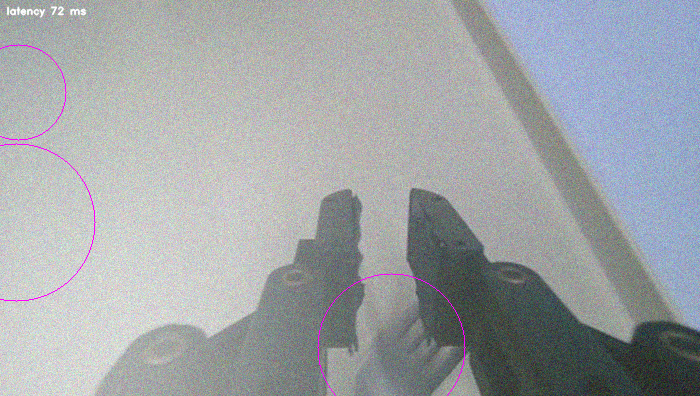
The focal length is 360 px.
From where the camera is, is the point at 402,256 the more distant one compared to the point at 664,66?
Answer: No
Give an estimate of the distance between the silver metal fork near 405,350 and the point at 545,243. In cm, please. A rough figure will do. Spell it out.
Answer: Seven centimetres
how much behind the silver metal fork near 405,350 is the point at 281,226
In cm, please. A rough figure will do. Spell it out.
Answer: Two centimetres
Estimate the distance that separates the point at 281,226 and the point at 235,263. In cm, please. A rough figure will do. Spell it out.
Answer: Two centimetres
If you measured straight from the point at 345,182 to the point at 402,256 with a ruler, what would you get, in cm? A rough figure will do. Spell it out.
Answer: Four centimetres
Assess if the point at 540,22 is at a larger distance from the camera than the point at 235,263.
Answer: Yes
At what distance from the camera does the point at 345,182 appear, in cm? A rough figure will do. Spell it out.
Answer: Fifteen centimetres
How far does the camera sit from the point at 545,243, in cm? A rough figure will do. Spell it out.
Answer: Fourteen centimetres
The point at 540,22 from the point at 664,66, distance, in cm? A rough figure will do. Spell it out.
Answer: Seven centimetres
